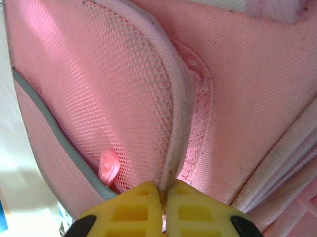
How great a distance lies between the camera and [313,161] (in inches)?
2.62

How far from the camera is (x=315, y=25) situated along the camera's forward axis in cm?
5.1

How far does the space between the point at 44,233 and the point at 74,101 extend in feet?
2.390

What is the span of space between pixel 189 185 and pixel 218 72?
4.6 centimetres

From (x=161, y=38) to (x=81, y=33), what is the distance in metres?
0.049

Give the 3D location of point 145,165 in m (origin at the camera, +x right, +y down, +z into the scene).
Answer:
(-0.006, 0.021, 0.093)

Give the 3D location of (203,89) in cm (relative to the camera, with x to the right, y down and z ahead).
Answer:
(1.8, -1.1, 8.2)

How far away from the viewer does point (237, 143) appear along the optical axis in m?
0.080

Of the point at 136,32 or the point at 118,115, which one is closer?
the point at 136,32

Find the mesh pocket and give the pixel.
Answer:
[114,92]

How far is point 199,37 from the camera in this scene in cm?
7.4

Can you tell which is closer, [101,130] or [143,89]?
[143,89]

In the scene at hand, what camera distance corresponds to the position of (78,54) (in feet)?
0.361

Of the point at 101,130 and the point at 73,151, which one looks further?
the point at 73,151

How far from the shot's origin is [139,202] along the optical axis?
0.237 ft

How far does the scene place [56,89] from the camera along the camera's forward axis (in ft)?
0.469

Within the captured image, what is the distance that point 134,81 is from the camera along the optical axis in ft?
0.277

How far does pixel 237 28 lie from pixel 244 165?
0.049m
